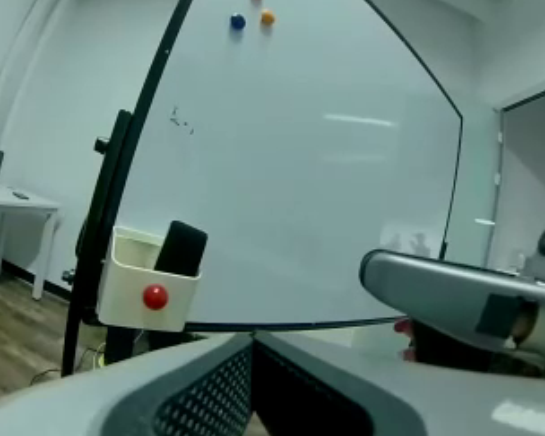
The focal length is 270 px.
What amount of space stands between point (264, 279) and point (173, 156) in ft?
0.959

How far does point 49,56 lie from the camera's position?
5.165ft

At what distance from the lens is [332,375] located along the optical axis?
0.073 metres

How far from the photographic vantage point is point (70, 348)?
0.338m

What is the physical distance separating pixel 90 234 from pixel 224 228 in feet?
0.720

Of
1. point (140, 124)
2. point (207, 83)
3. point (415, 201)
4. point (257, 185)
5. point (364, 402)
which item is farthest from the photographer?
point (415, 201)

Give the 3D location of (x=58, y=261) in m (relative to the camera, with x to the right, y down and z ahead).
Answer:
(-1.660, 0.359, 1.728)

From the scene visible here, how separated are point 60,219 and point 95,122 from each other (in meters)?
0.803

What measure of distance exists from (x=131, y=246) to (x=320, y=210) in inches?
15.69

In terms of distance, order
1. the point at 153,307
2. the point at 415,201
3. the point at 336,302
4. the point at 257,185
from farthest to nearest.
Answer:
the point at 415,201
the point at 336,302
the point at 257,185
the point at 153,307

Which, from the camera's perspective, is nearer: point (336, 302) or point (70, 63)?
point (336, 302)

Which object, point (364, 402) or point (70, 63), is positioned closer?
point (364, 402)

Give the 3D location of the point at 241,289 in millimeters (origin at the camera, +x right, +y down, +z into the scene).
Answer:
(-58, 137, 505)

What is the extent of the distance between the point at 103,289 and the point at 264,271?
306 mm

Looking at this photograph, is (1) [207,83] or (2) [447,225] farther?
(2) [447,225]

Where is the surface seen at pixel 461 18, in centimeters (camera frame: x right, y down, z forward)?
(180.5, -179.6, 190.6)

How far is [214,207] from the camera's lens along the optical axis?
0.450 meters

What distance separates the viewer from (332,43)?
21.98 inches

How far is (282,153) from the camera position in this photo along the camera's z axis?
0.516 metres

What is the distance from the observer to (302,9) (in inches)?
19.58

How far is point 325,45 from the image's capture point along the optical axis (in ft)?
1.790

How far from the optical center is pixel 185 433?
0.200 feet

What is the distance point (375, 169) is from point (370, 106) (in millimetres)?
165
